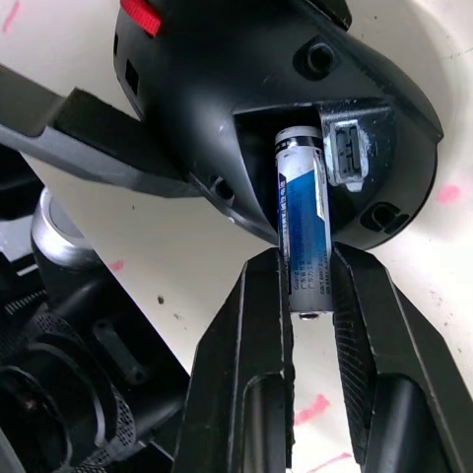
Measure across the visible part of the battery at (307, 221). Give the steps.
Real span ≈ 1.2 cm
Edge pixels: (279, 224), (328, 220)
Apparent span = √((328 − 279)² + (224 − 220)²) = 49 px
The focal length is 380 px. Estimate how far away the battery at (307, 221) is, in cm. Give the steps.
Distance = focal length × real span / apparent span = 380 × 1.2 / 49 = 9.3 cm
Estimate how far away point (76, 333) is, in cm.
29.5
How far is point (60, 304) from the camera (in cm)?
31.4
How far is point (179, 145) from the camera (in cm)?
10.5
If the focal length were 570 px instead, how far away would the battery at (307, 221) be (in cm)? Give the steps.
Distance = focal length × real span / apparent span = 570 × 1.2 / 49 = 14.0 cm
